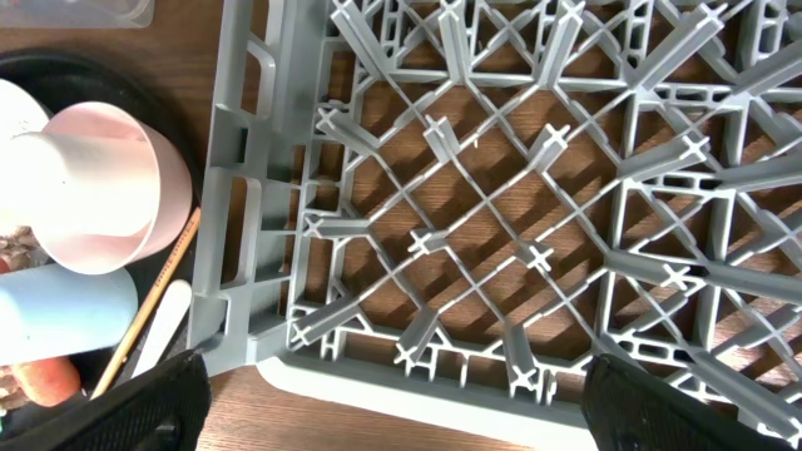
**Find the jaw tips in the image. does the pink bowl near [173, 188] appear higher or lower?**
Higher.

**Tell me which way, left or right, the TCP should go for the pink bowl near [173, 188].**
Left.

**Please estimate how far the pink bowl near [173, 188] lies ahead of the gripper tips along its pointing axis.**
200 mm.

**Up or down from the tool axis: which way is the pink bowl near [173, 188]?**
Down.

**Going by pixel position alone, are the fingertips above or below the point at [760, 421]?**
Above.

